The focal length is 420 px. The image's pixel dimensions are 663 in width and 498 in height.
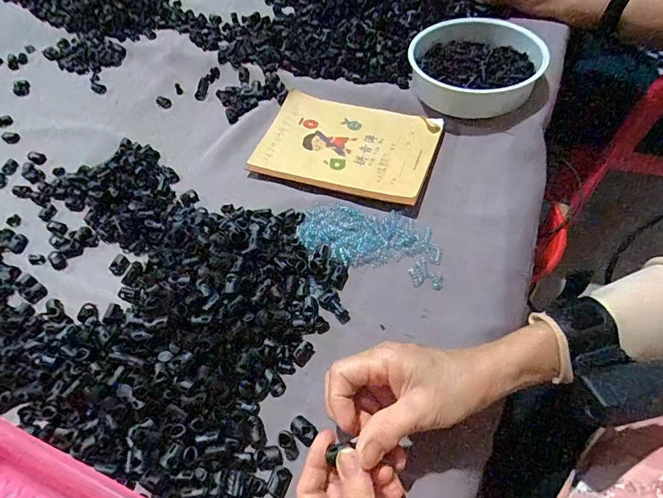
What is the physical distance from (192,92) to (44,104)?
0.232 m

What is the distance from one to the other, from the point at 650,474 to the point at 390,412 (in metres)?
0.184

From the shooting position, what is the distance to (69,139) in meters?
0.574

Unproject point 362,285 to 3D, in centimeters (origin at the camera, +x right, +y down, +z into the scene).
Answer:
(3.1, 3.6, 40.8)

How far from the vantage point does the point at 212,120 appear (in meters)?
0.578

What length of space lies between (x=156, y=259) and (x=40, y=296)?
0.416 ft

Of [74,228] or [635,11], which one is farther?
[635,11]

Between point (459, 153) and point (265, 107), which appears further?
point (265, 107)

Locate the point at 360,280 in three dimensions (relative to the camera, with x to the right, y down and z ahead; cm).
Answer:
(2.9, 3.1, 41.1)

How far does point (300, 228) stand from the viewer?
44.7cm

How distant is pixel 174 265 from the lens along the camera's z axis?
0.401m

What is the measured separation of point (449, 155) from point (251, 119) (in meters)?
0.265

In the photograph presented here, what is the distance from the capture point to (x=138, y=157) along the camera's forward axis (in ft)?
1.719

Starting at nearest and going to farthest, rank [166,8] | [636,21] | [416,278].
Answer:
[416,278] < [636,21] < [166,8]

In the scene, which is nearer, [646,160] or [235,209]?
[235,209]

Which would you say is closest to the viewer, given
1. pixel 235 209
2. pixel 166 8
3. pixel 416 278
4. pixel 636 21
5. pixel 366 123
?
pixel 416 278

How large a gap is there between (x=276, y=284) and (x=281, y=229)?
7.0 cm

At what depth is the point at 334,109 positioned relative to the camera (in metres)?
0.547

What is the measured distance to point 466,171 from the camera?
0.486 m

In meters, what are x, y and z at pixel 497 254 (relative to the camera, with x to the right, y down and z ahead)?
(0.170, 0.006, 0.426)

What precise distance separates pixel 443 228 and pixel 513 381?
0.193 meters

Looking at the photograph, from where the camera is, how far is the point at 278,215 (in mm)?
457

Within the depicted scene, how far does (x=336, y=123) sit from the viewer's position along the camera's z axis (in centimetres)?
53.5
